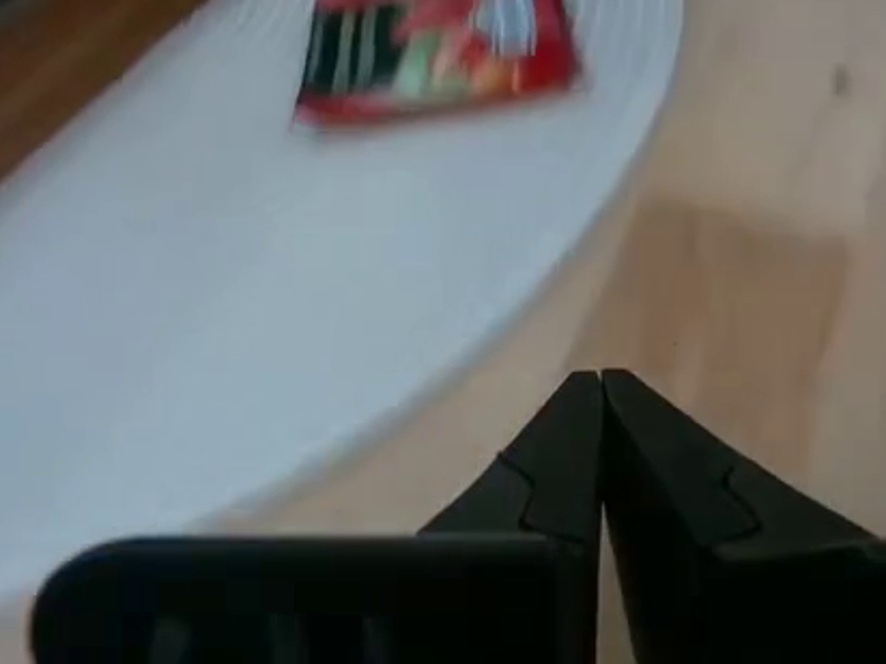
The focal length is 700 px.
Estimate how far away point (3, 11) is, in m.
0.182
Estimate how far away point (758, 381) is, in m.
0.136
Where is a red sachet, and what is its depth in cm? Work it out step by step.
Location: (452, 39)
Opposite edges: (309, 57), (569, 22)
Apparent span = √((569 − 309)² + (57 − 22)²) = 262 px
Actual span ≈ 8.1 cm
Depth = focal length × actual span ÷ apparent span = 700 × 8.1 ÷ 262 = 21.6 cm
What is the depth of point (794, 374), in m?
0.136
